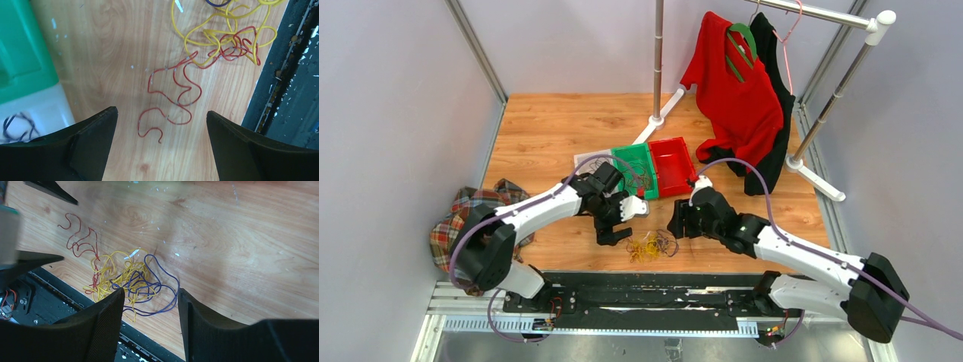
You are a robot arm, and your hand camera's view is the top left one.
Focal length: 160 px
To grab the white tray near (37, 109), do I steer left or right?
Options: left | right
left
